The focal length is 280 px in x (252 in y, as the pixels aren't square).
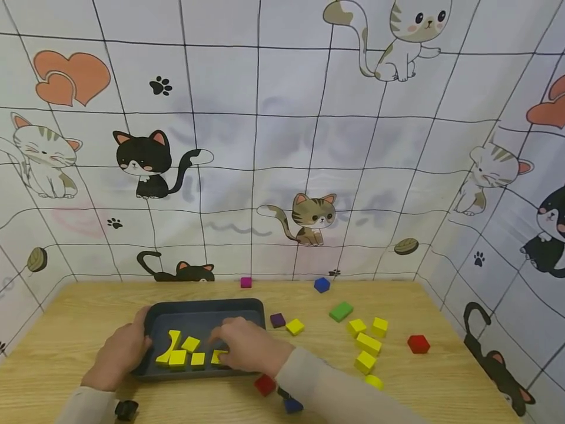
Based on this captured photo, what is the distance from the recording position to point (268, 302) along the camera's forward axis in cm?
71.3

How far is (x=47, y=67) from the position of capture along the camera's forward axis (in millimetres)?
413

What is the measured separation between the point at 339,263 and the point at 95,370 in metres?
0.583

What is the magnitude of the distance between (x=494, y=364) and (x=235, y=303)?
0.560 m

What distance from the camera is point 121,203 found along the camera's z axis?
59.7 cm

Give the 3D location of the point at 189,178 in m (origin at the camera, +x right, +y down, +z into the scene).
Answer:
(-0.199, -0.079, 0.585)

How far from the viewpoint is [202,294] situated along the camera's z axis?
72.9cm

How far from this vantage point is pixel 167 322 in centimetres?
62.7

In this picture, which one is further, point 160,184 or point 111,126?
point 160,184

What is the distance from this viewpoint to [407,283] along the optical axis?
824mm

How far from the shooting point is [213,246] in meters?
0.699

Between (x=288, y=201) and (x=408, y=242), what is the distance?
1.191 feet

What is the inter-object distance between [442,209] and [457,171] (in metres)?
0.112

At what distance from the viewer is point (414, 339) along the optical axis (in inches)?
24.90

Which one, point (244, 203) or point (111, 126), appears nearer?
point (111, 126)

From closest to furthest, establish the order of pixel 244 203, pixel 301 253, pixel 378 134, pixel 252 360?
pixel 252 360 → pixel 378 134 → pixel 244 203 → pixel 301 253

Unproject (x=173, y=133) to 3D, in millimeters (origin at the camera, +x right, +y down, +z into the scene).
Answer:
(-210, -168, 524)

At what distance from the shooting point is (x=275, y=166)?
0.587 meters

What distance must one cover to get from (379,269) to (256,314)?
376 millimetres

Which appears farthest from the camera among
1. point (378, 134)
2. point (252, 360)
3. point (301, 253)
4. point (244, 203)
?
point (301, 253)

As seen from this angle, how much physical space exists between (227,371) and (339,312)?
300mm

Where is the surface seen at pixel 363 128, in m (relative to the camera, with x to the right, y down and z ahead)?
(0.159, -0.184, 0.564)

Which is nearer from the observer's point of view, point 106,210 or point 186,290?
point 106,210
